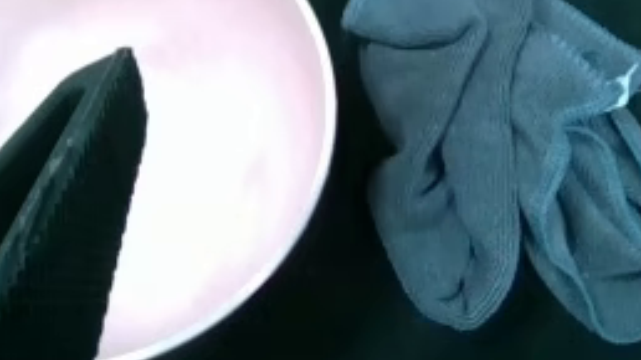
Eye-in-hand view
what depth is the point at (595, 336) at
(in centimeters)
28.5 centimeters
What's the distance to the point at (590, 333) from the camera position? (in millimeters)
285 millimeters
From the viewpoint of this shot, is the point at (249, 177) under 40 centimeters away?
yes
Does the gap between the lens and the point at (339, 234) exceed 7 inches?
yes
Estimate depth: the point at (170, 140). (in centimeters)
28.9 centimeters
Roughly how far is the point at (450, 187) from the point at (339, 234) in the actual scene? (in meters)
0.054 meters
